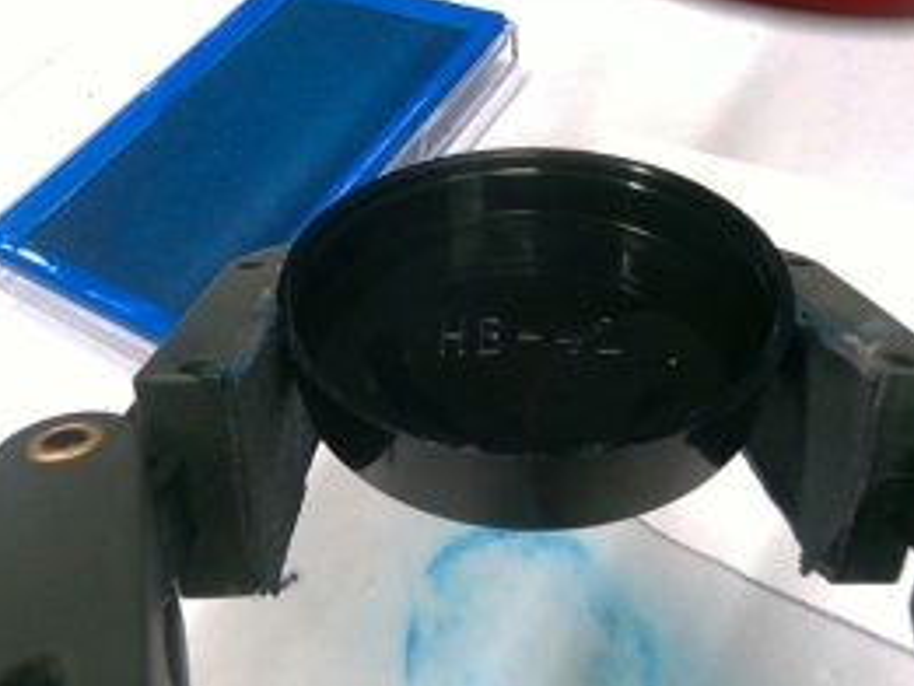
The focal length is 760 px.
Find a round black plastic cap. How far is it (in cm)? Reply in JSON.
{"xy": [537, 295], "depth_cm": 10.2}
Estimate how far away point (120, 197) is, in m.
0.198
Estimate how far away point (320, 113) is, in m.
0.207
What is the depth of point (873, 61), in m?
0.214
